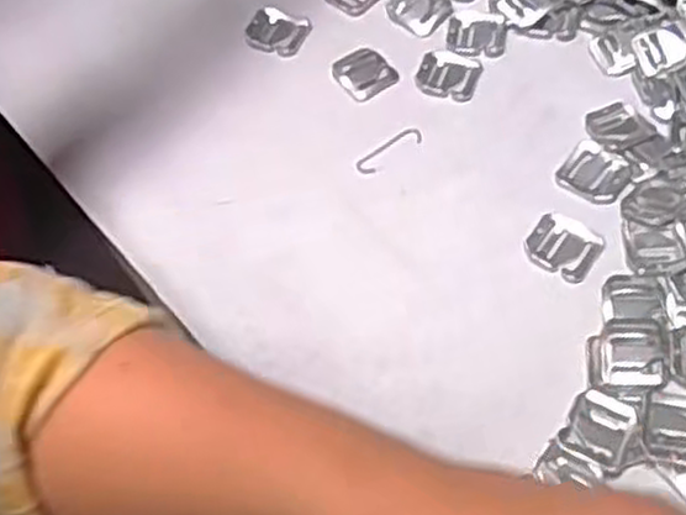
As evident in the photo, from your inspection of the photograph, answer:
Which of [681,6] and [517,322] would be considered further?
[681,6]

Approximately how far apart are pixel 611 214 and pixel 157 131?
267 millimetres

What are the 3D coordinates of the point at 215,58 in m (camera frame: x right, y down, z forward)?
(-0.077, -0.123, 0.576)

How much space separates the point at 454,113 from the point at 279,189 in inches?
4.37

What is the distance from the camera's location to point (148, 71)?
1.910ft

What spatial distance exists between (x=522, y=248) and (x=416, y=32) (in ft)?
0.572

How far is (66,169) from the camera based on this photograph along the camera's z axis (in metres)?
0.548

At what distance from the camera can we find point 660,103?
49.7 centimetres

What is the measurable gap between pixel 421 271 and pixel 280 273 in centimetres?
7.3

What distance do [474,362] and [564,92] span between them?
7.08 inches

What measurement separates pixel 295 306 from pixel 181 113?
0.158m

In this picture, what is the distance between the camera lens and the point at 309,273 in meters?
0.481

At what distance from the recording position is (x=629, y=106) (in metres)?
0.497

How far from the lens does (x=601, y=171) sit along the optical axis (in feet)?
1.572

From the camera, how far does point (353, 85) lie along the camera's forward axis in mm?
545

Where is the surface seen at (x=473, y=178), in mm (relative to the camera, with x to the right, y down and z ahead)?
(71, -43, 494)

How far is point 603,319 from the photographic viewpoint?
0.434 m

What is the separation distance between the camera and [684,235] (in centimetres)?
44.9

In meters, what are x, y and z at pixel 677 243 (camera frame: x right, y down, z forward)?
(0.170, -0.007, 0.447)
